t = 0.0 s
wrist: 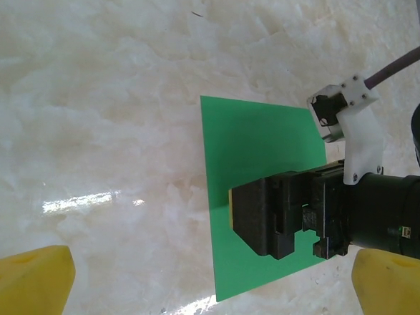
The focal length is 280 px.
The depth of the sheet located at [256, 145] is 29.9 cm.
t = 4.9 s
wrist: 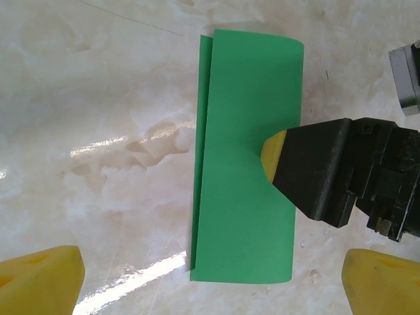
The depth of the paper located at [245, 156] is 22.6 cm.
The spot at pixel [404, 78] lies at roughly 17.1 cm from the camera.
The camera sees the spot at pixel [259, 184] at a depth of 22.9 cm.
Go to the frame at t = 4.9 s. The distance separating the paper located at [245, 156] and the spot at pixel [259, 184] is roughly 2.6 cm.
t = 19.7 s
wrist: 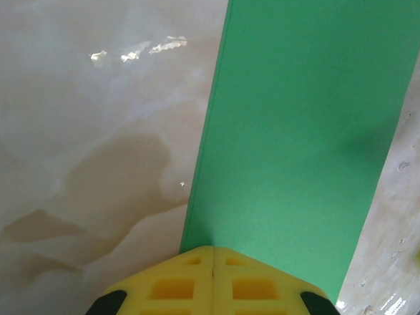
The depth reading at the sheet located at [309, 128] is 10.1 cm.
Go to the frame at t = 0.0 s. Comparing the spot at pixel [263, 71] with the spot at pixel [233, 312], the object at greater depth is the spot at pixel [263, 71].
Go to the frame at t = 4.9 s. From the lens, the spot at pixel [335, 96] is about 29.8 cm away.
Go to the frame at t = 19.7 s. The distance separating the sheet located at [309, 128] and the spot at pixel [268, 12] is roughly 4.3 cm.
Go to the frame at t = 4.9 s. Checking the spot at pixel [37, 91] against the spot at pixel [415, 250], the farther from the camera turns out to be the spot at pixel [415, 250].
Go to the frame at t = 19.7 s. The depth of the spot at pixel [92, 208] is 6.7 cm.
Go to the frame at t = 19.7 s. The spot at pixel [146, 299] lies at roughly 6.1 cm from the camera.
